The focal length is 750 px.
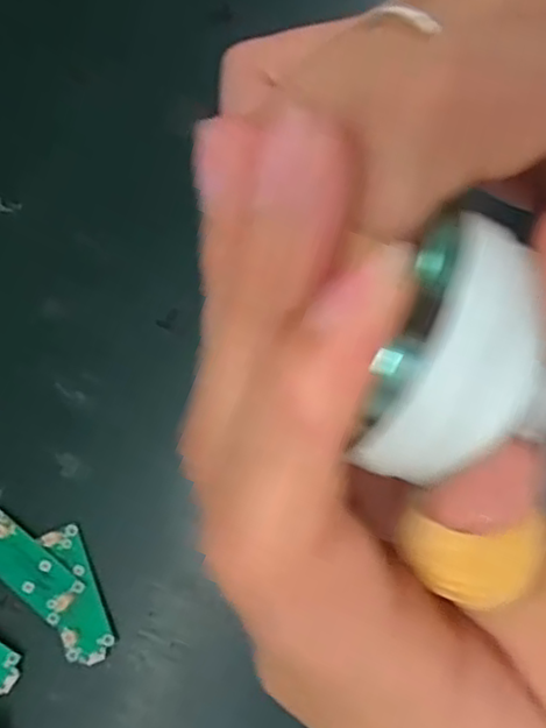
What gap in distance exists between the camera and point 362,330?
86 millimetres

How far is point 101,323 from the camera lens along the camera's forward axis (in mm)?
314

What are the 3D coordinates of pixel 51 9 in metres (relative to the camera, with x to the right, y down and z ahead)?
(-0.104, -0.168, 0.350)

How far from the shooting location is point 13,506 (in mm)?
307

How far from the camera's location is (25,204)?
1.082 ft

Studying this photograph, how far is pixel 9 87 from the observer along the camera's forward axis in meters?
0.343

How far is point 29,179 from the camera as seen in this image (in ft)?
1.098

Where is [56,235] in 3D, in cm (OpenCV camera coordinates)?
(-9.2, -5.6, 32.5)

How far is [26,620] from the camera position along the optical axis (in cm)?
30.2

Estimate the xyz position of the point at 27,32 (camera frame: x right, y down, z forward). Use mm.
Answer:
(-114, -155, 348)

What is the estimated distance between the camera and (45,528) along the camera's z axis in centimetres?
30.3

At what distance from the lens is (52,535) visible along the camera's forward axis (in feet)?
0.992
